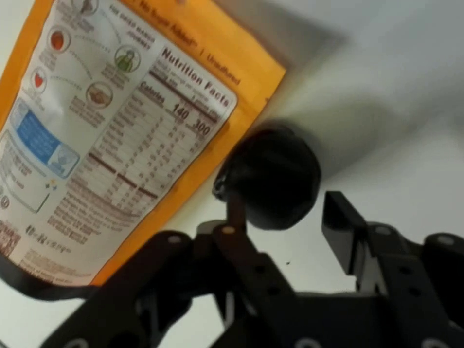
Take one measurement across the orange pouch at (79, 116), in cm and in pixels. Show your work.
Actual size: about 13.7 cm
Opposite edges: (10, 57), (181, 205)
Size in the image = sqrt((181 - 10)^2 + (205 - 57)^2) = 226 px
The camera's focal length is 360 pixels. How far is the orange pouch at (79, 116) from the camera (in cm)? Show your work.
Depth = focal length * actual size / size in the image = 360 * 13.7 / 226 = 21.8 cm
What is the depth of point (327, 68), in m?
0.20
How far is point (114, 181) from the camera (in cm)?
21.0
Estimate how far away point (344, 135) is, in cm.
20.8
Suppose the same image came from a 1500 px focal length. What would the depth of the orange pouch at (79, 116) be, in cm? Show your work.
Depth = focal length * actual size / size in the image = 1500 * 13.7 / 226 = 90.9 cm
